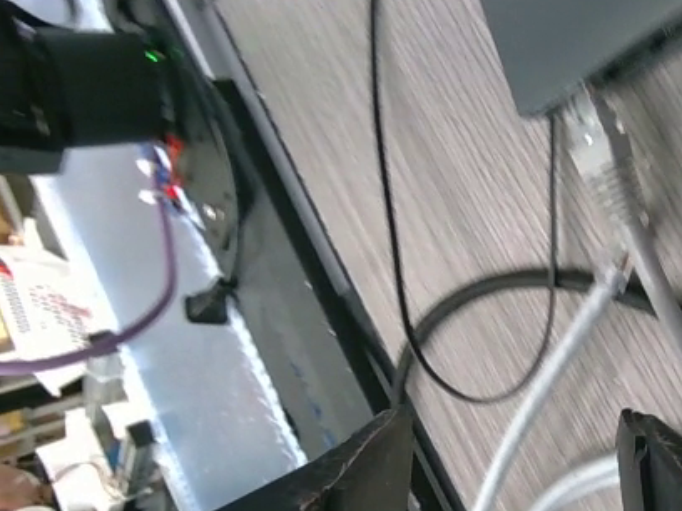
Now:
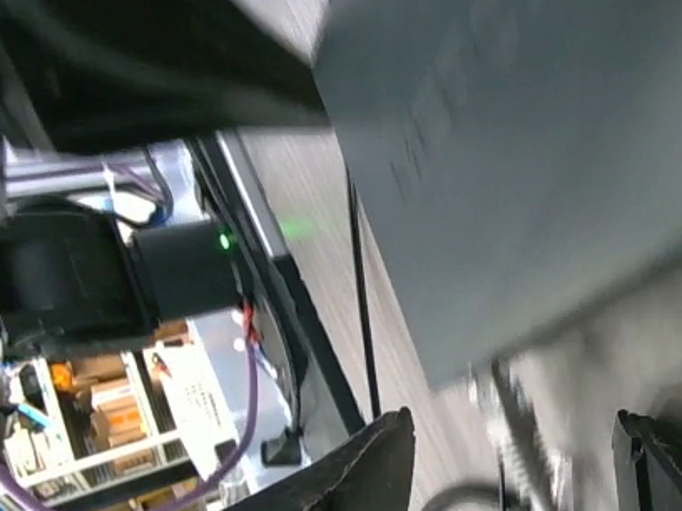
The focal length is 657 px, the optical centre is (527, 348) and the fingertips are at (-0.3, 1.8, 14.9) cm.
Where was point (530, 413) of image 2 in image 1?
[627, 141]
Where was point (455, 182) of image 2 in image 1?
out of view
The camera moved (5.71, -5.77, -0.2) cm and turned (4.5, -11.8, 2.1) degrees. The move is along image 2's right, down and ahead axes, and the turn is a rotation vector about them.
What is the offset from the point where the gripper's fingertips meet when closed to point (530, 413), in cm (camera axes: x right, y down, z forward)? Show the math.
In image 1: (627, 141)
Lens distortion: small
Corrected for the turn = (627, 141) rotated by (-4.5, 11.8, -2.1) degrees = (761, 181)
Disparity in y = 181 − 413 = -232 px
Pixels from centre = 181 − 348 = -167 px
Depth = (focal length × move down − pixels from centre × move ahead) / disparity = (657 × (-5.77) − (-167) × (-0.2)) / (-232) = (-3790.89 − 33.4) / (-232) = -3824.29 / (-232) = 16.5 cm
Right of the camera = (x − centre x) × depth / focal length = (530 − 527) × 16.5 / 657 = 0.1 cm
Down from the camera = (y − centre y) × depth / focal length = (413 − 348) × 16.5 / 657 = 1.6 cm
From the fingertips = (right, down, depth) − fingertips = (0.1, 1.6, 16.5) − (-0.3, 1.8, 14.9) = (0.4, -0.2, 1.6) cm
Between the fingers? maybe
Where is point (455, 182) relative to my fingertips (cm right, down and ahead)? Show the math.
In image 1: out of view, so can't triangulate
Estimated depth ≈ 13.4 cm
Right of the camera = (x − centre x) × depth / focal length = (455 − 527) × 13.4 / 657 = -1.5 cm
Down from the camera = (y − centre y) × depth / focal length = (182 − 348) × 13.4 / 657 = -3.4 cm
From the fingertips = (right, down, depth) − fingertips = (-1.5, -3.4, 13.4) − (-0.3, 1.8, 14.9) = (-1.2, -5.2, -1.5) cm
Between the fingers? no
